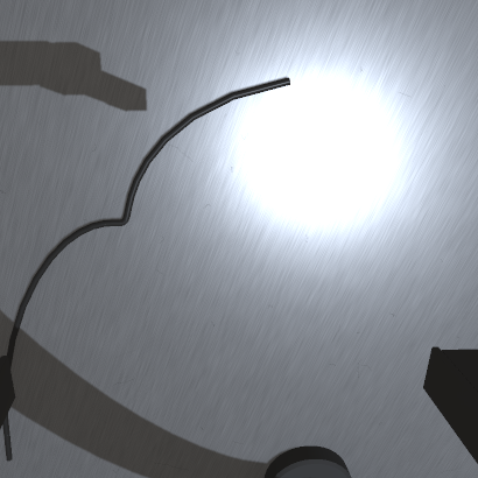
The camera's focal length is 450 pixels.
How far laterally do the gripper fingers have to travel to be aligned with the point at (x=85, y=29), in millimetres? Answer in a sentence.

The TCP must translate sideways to align with the point at (x=85, y=29), by 80mm to the left.

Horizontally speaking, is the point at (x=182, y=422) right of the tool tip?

no

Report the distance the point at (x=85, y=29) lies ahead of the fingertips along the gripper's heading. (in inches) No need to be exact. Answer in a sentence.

In the pointing direction, the distance still to close between the jaws and the point at (x=85, y=29) is 11in.

